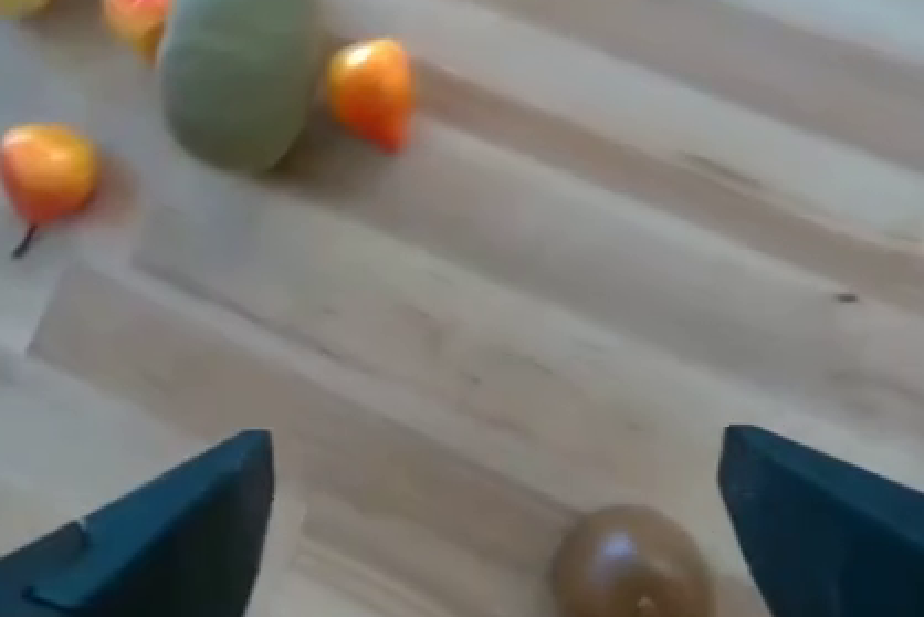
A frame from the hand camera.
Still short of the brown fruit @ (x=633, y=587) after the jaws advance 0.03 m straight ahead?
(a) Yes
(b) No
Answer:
a
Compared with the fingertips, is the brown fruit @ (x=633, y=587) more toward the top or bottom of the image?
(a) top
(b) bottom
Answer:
b
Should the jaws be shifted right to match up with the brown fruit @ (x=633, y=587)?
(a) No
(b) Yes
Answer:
b
